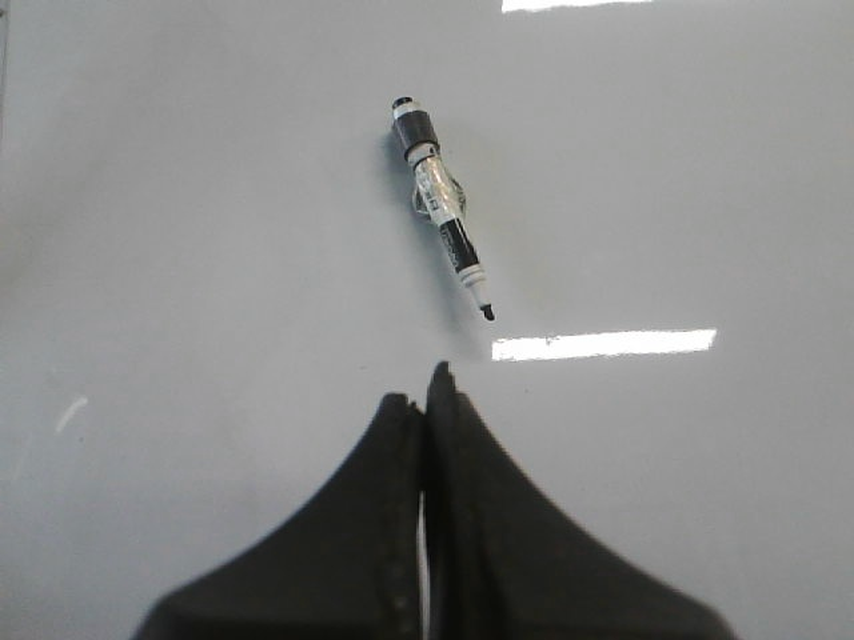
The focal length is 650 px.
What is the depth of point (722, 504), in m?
0.350
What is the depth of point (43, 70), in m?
0.410
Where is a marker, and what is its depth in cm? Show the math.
Position in the image: (437, 196)
Edges: (394, 102), (493, 318)
Apparent size = sqrt((493 - 394)**2 + (318 - 102)**2) = 238 px
Actual size ~ 13.6 cm
Distance = focal length * actual size / apparent size = 650 * 13.6 / 238 = 37.1 cm
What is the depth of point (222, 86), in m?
0.405
